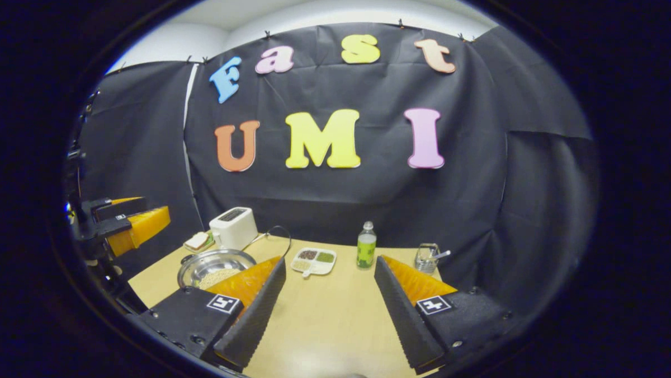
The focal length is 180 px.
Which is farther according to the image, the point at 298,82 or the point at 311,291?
the point at 298,82

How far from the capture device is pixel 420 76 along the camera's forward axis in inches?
24.66

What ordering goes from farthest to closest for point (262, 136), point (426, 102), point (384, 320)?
point (262, 136), point (426, 102), point (384, 320)

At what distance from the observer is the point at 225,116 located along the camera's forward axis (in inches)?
32.18

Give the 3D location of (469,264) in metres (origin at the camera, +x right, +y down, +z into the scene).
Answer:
(0.826, 0.519, 0.774)

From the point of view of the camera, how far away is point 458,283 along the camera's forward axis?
2.690ft

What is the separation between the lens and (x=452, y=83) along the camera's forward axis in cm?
58.7

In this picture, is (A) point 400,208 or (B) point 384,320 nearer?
(B) point 384,320

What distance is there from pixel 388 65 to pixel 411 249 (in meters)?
0.990

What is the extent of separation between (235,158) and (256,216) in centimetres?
38.5

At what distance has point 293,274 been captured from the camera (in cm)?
56.3

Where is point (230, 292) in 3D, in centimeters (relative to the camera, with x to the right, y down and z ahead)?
(-6.4, 7.2, 7.8)

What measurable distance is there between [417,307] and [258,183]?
93.7 centimetres

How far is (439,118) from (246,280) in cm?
88.8

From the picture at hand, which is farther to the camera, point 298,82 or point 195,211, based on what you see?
point 195,211

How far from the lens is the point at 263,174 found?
86.7 centimetres

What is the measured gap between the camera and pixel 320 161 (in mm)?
817

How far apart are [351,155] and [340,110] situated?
245 mm

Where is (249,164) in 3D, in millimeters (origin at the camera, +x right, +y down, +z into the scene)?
(-455, -145, 859)

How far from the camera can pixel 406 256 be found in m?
0.652

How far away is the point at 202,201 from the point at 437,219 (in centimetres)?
138.3

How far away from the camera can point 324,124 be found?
30.69 inches

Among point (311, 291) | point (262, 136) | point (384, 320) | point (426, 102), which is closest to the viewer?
point (384, 320)
